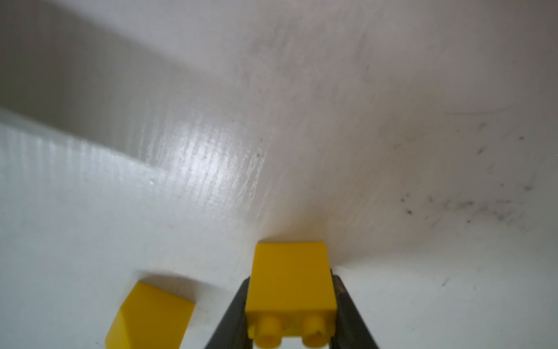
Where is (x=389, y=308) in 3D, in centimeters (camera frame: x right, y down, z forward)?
(6.6, 7.4, 12.7)

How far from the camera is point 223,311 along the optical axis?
12.9 cm

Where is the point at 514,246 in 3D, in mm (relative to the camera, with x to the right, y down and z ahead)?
(119, 34, 105)

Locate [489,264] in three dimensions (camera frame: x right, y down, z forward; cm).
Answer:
(11.1, 4.5, 11.1)

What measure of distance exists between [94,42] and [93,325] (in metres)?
0.141

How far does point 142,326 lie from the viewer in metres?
0.099

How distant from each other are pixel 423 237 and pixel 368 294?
4.4cm

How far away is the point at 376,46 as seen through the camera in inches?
2.69

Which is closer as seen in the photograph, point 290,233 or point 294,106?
point 294,106

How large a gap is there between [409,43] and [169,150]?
0.091 metres

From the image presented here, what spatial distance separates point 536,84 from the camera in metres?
0.072

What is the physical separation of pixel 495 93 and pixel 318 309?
95mm

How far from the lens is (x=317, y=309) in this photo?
0.244 ft

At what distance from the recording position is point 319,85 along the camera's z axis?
0.243 feet

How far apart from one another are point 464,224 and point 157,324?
149mm

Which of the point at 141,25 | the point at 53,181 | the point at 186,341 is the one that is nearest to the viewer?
the point at 141,25

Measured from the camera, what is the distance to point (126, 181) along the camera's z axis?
0.289 feet

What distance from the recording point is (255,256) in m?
0.094

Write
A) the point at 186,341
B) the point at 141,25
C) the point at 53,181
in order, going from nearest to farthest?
1. the point at 141,25
2. the point at 53,181
3. the point at 186,341

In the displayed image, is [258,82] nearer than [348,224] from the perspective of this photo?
Yes

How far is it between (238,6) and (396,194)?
0.290 ft

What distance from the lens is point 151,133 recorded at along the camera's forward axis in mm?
80

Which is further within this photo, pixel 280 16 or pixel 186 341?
pixel 186 341
